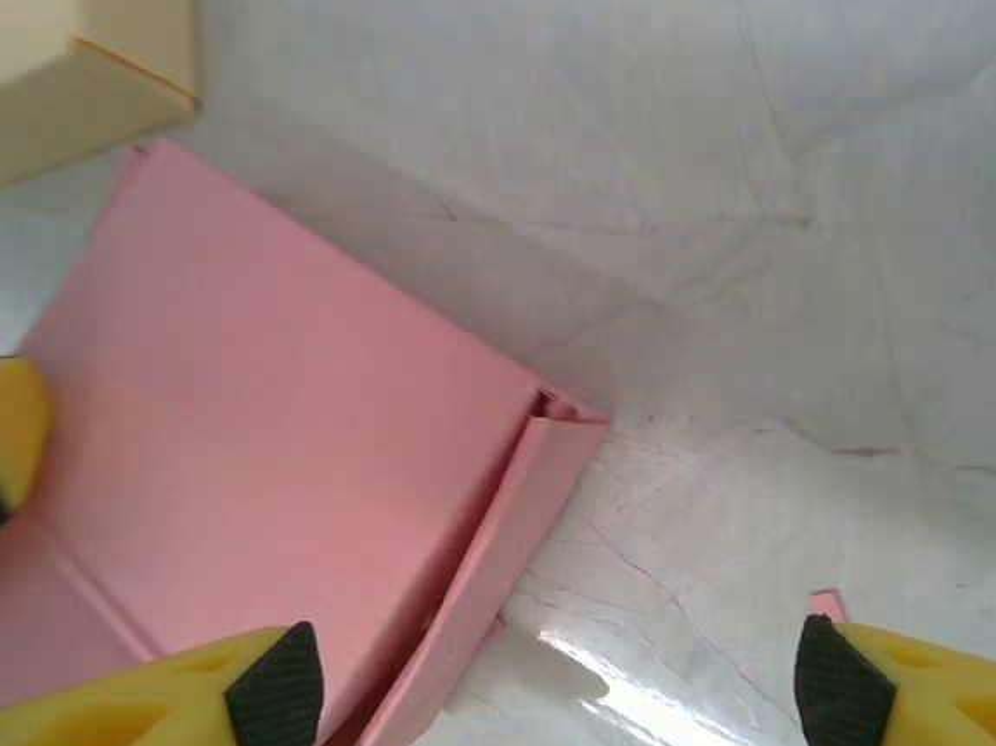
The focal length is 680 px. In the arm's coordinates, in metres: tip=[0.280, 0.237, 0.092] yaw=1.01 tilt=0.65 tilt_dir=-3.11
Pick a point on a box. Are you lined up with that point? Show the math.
Box: at (97, 59)
Where the gripper would land if lowered straight down: (685, 567)
Error right in the picture ≈ -0.173 m
Error up in the picture ≈ 0.153 m
Picture right, in the arm's axes = (cos(yaw), sin(yaw)) = (cos(1.01), sin(1.01)) = (0.532, 0.847)
Picture up, in the arm's axes = (-sin(yaw), cos(yaw)) = (-0.847, 0.532)
Move = error right × picture right + error up × picture up = -0.173 × (0.532, 0.847) + 0.153 × (-0.847, 0.532) = (-0.222, -0.065) m
New position = tip + move = (0.280, 0.237) + (-0.222, -0.065) = (0.058, 0.172) m
Distance to move = √((-0.222)² + (-0.065)²) = 0.231 m
Lined up (within 0.02 m)? 0.231 ≥ 0.02, so no
